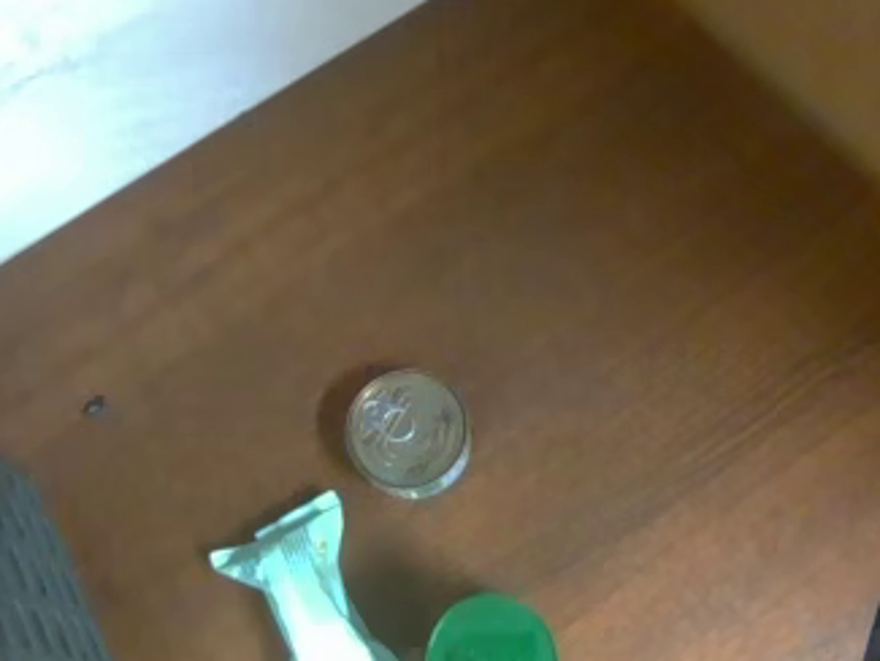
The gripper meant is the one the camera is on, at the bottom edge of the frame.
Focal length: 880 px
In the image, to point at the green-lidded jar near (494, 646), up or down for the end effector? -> Down.
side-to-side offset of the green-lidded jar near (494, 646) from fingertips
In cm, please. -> 3.4 centimeters to the right.
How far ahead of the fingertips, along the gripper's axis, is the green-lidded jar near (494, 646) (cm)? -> 25.5 centimeters.
